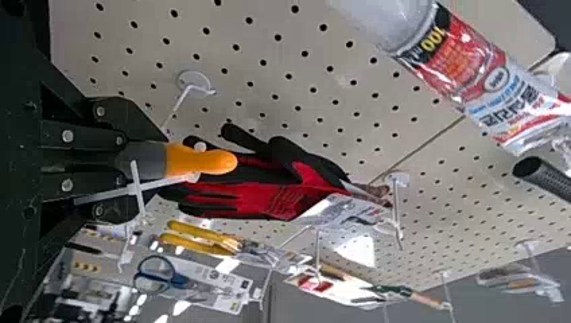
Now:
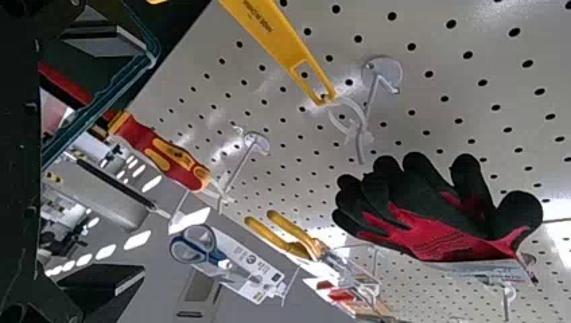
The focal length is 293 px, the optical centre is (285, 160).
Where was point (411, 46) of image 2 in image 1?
[196, 56]
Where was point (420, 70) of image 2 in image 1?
[217, 71]
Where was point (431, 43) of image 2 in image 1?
[206, 49]
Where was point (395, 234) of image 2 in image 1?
[239, 206]
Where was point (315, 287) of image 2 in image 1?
[298, 284]
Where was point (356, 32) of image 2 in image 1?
[155, 62]
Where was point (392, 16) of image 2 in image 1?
[166, 41]
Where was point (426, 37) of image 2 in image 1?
[199, 46]
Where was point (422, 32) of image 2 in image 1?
[194, 44]
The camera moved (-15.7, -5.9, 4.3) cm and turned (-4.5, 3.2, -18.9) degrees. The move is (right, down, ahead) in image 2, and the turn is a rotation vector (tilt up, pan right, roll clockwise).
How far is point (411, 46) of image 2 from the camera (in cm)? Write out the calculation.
In image 1: (196, 56)
Lens distortion: small
Corrected for the turn = (196, 56) rotated by (4.5, -3.2, 18.9) degrees = (219, 0)
Parallax in x = 219 - 411 = -192 px
Pixels from centre = 219 - 285 = -66 px
Depth = (focal length · move right - pixels from centre · move ahead) / parallax = (293 · (-15.7) - (-66) · 4.3) / (-192) = (-4600.1 - (-283.8)) / (-192) = -4316.3 / (-192) = 22.5 cm
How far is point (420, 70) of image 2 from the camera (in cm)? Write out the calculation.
In image 1: (217, 71)
Lens distortion: small
Corrected for the turn = (217, 71) rotated by (4.5, -3.2, 18.9) degrees = (235, 23)
Parallax in x = 235 - 420 = -185 px
Pixels from centre = 235 - 285 = -50 px
Depth = (focal length · move right - pixels from centre · move ahead) / parallax = (293 · (-15.7) - (-50) · 4.3) / (-185) = (-4600.1 - (-215)) / (-185) = -4385.1 / (-185) = 23.7 cm
